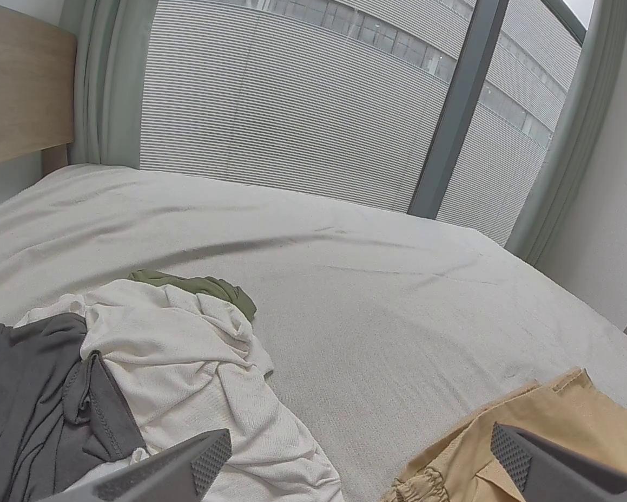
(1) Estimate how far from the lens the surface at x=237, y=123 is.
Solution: 1.101 m, roughly.
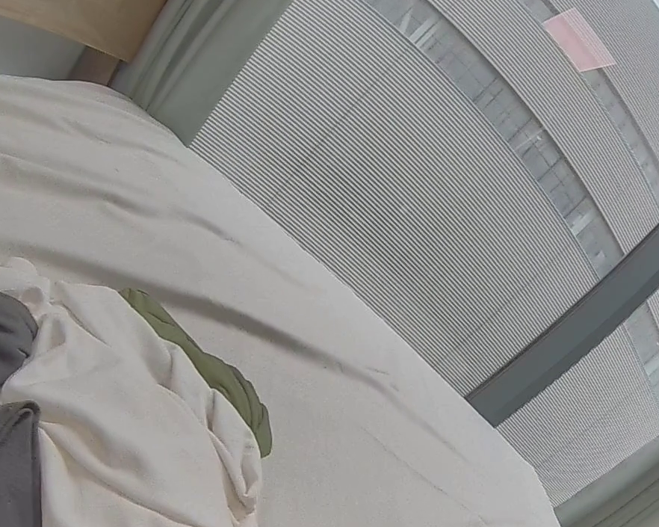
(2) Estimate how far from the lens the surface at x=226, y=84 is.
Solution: 0.994 m, roughly.
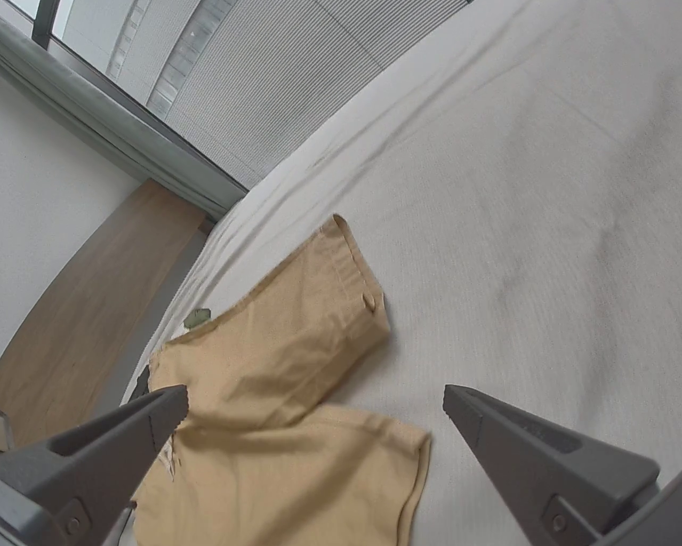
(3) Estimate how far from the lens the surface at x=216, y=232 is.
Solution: 1.265 m, roughly.
